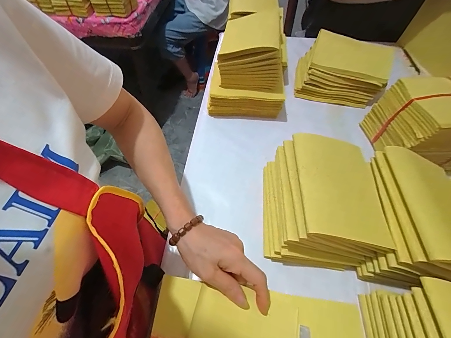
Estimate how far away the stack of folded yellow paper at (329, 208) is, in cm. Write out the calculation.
Edges: (329, 137), (329, 267)
Physical span ≈ 20.1 cm
Span in the image = 267 - 137 = 130 px
Focal length ≈ 230 px
Distance = focal length × physical span / span in the image = 230 × 20.1 / 130 = 35.6 cm
